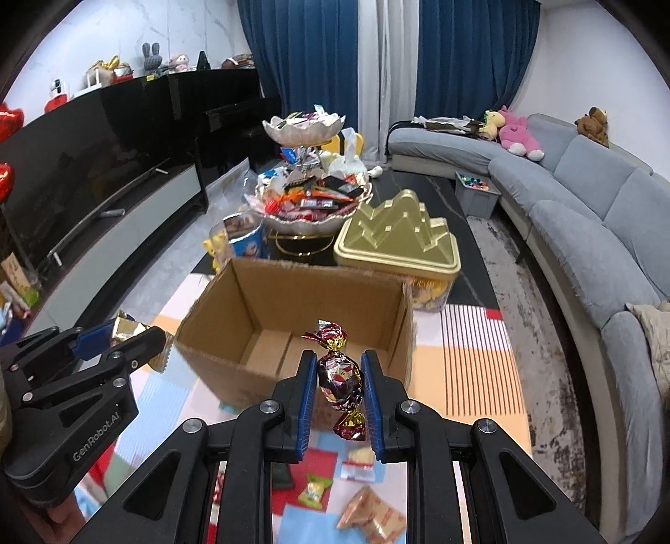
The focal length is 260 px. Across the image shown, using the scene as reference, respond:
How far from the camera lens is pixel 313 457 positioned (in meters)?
0.28

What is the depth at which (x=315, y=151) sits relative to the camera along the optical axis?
0.92 metres

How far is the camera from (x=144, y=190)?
1179 millimetres

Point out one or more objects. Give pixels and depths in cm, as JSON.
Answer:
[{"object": "dark red foil-wrapped candy", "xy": [339, 379], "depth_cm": 10.8}, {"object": "small green candy", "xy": [314, 490], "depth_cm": 23.7}]

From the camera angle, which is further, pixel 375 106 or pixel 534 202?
pixel 375 106

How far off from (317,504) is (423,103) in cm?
283.5

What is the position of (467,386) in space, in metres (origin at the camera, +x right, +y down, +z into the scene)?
(0.199, 0.151, 0.343)

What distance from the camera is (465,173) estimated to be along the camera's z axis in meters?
1.60

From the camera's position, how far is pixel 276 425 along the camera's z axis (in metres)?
0.07

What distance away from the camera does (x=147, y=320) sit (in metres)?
0.97

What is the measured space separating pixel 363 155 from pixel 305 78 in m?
1.02

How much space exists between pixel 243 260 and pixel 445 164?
178.9 cm

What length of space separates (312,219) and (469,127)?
2.00 m

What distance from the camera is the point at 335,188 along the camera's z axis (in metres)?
0.57

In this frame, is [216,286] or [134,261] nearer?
[216,286]

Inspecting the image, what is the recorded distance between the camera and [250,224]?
45.0 cm

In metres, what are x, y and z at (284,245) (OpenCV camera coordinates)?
(-0.128, -0.100, 0.595)

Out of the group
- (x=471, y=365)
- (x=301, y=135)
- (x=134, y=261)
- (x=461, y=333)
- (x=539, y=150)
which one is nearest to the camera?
(x=471, y=365)
